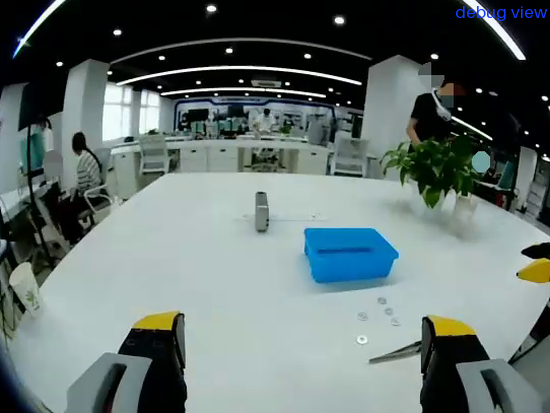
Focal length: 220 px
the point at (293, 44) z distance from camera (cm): 310.9
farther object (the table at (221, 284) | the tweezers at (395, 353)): table
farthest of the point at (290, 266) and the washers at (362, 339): point at (290, 266)
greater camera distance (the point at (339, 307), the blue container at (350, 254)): blue container at (350, 254)
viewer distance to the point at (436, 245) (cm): 43.2
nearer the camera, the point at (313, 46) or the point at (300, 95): point at (313, 46)
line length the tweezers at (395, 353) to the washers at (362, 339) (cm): 5.1
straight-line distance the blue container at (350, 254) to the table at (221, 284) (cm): 23.0
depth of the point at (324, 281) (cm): 34.4
